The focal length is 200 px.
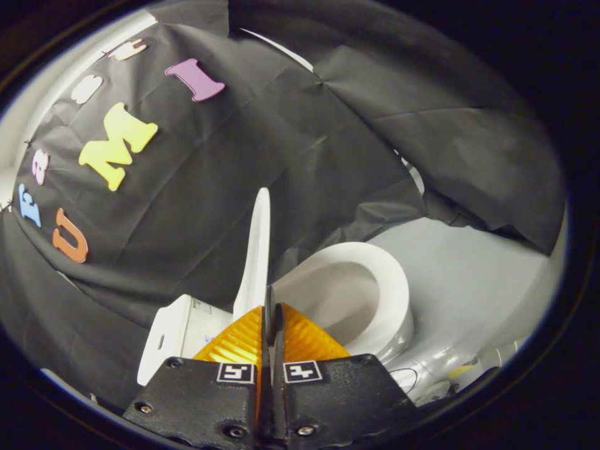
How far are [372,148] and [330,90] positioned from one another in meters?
0.367

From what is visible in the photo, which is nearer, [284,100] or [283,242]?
[284,100]

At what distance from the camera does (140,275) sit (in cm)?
83.0

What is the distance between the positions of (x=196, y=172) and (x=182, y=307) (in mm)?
622

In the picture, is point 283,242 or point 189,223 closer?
point 189,223

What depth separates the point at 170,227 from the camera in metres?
0.802

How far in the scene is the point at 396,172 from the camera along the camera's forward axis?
915 millimetres

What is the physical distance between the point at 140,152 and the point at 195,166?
0.280 metres

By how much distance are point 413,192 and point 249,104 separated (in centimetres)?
94.1

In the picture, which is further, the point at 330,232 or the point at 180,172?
the point at 330,232

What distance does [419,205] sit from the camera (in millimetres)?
943

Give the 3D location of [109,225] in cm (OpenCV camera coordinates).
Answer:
(-92.9, -0.2, 65.6)

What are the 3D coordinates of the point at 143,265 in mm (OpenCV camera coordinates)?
(-825, 250, 814)

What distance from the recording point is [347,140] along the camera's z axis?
840 millimetres

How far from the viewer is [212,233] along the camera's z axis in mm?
896

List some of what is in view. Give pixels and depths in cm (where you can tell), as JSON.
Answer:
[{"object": "raised lid", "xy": [260, 250]}, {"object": "open bowl", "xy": [339, 300]}, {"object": "black cloth", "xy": [254, 144], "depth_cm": 79.5}, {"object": "seat", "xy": [392, 293], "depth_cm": 33.0}, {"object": "tank", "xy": [176, 334], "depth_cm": 34.1}]

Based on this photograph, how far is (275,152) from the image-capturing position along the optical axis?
84.2 cm

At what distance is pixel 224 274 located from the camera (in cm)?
101.2
